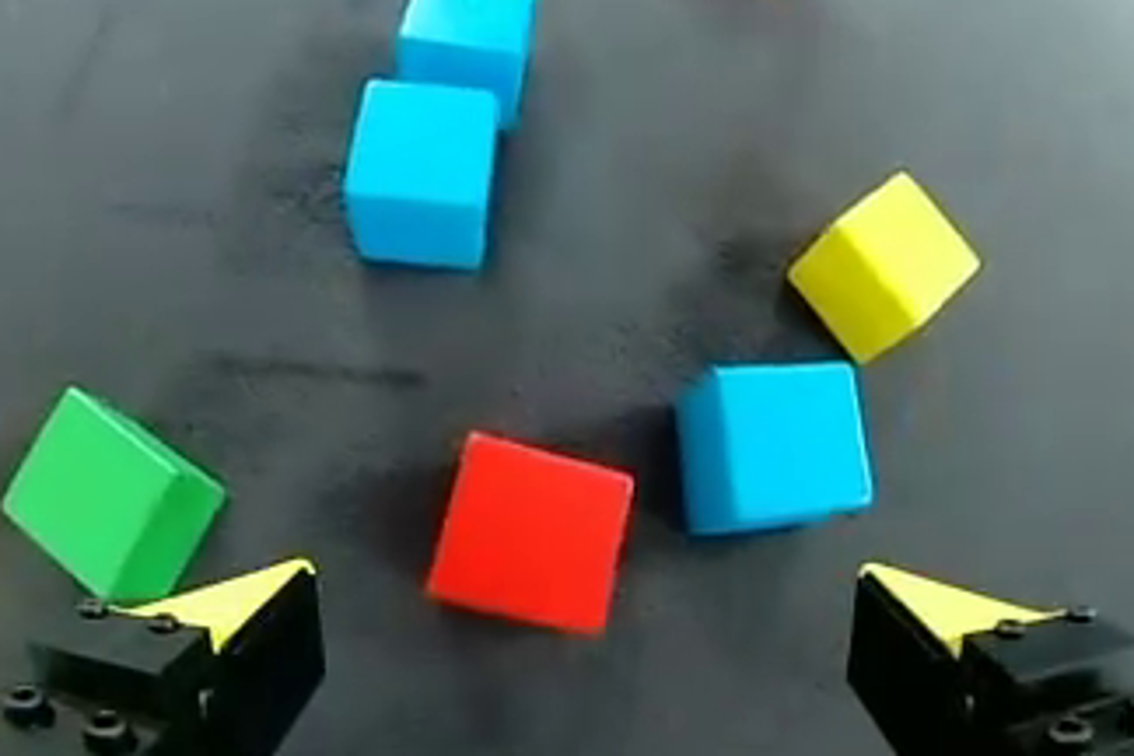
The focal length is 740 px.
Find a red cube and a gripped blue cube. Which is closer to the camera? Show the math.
Red cube: at (537, 519), depth ~ 12.6 cm
Gripped blue cube: at (421, 152), depth ~ 15.1 cm
Depths: 12.6 < 15.1
Closer: red cube
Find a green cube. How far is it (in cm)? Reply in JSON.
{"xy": [103, 498], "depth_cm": 11.2}
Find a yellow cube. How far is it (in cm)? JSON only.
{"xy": [887, 264], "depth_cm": 15.8}
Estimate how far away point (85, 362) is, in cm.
14.9
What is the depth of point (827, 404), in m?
0.14
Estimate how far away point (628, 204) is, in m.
0.19
